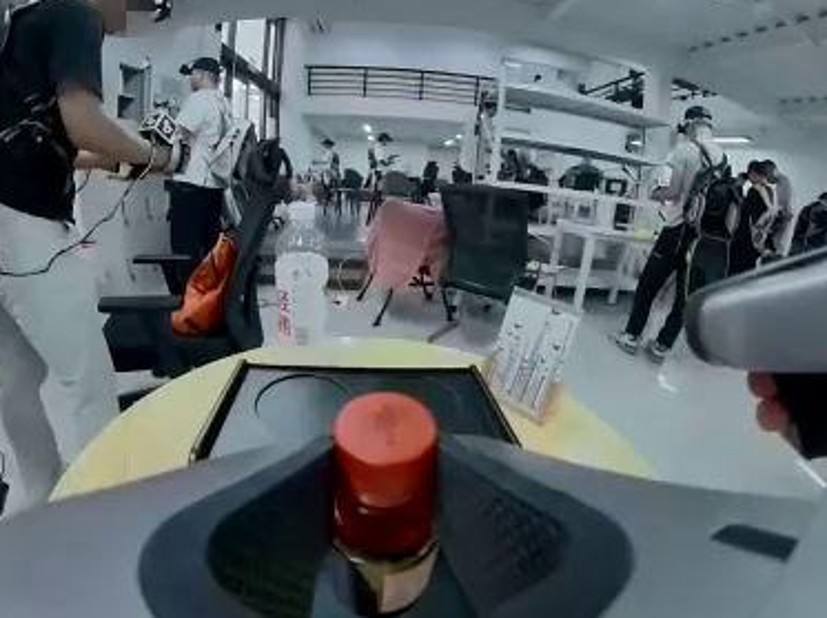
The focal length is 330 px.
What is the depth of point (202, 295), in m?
1.050
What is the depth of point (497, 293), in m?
1.707
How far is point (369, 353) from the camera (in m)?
0.499
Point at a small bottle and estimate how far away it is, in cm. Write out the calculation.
Location: (300, 266)
Opposite edges: (301, 202), (301, 346)
Apparent size = 346 - 202 = 144 px
True size ≈ 17.0 cm
Distance = focal length * true size / apparent size = 330 * 17.0 / 144 = 39.0 cm
